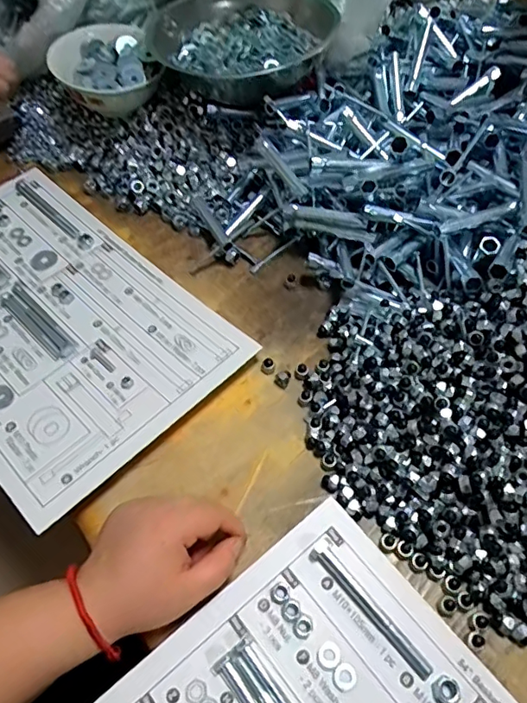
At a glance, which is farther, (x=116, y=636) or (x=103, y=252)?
(x=103, y=252)

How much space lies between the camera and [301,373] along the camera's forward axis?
1.624ft

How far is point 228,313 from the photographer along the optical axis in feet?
1.80

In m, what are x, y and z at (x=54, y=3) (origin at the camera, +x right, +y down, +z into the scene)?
(-0.247, -0.413, 0.623)

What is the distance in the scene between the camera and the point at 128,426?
45.3cm

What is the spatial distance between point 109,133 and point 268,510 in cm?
51.9

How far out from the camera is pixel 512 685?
0.37 metres

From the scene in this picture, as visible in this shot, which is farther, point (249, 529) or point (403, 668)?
point (249, 529)

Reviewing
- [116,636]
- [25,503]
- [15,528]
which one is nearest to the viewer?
[116,636]

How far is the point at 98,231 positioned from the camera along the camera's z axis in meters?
0.60

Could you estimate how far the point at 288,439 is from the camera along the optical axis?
1.524ft

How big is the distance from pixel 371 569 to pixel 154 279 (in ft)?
1.14

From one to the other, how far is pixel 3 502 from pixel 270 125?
3.379 ft

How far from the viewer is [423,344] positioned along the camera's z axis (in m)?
0.45

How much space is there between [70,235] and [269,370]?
0.930ft

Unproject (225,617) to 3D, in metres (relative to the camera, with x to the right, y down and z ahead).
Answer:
(-0.027, 0.193, 0.383)

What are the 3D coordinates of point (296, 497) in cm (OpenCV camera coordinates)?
(2.8, 12.1, 43.7)

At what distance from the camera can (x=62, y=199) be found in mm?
611

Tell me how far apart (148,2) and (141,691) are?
0.77m

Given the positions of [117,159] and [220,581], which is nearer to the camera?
[220,581]

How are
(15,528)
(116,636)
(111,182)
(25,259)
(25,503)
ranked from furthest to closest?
1. (15,528)
2. (111,182)
3. (25,259)
4. (25,503)
5. (116,636)

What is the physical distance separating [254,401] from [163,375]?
87 mm

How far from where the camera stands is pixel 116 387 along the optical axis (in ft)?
1.58
